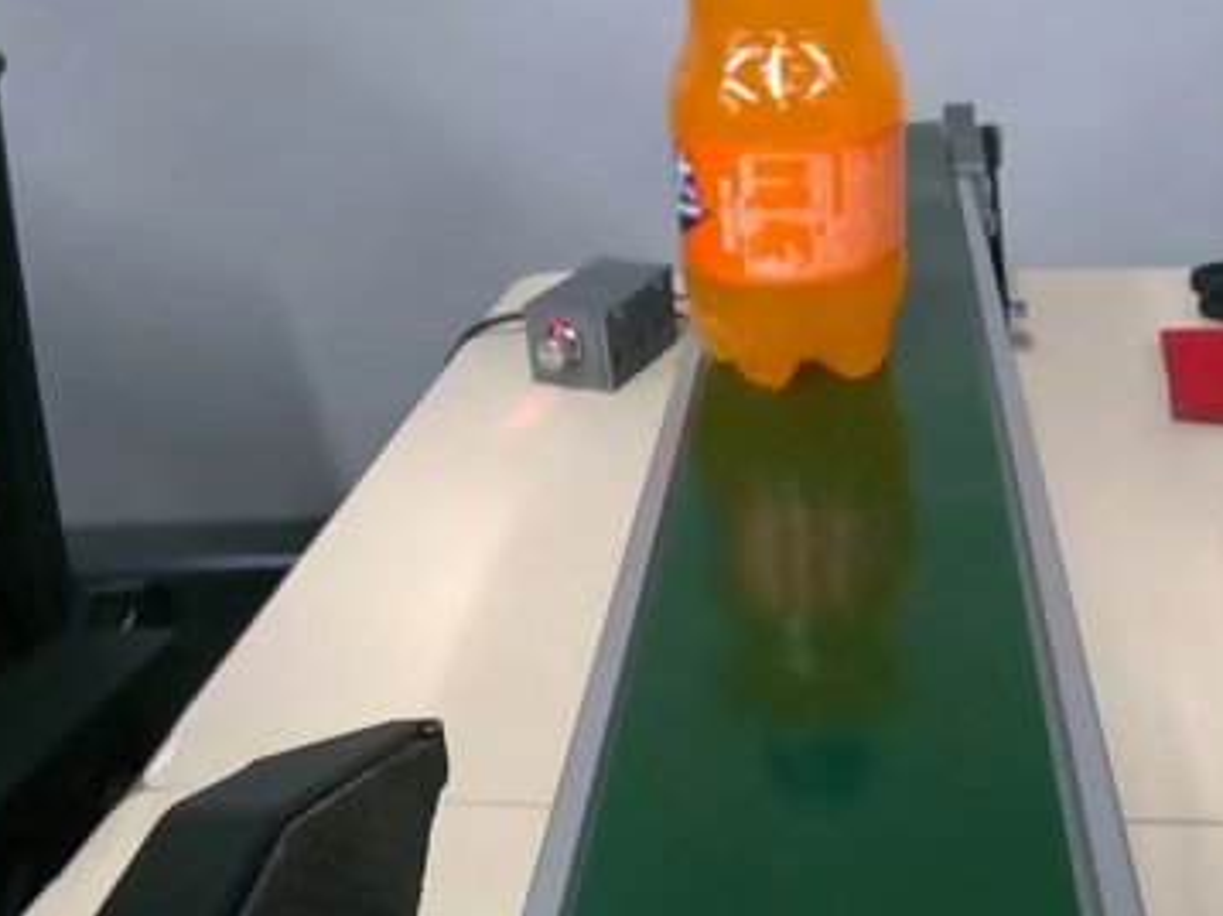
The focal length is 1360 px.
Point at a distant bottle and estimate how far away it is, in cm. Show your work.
Position in the image: (787, 131)
Edge pixels: (673, 112), (898, 100)
Span in the image = √((898 − 673)² + (112 − 100)²) = 225 px
Actual span ≈ 6.0 cm
Distance = focal length × actual span ÷ span in the image = 1360 × 6.0 ÷ 225 = 36.3 cm
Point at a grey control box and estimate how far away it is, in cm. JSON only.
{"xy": [599, 326], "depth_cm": 57.7}
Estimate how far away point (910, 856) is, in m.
0.212
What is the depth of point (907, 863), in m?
0.211
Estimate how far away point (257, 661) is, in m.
0.448
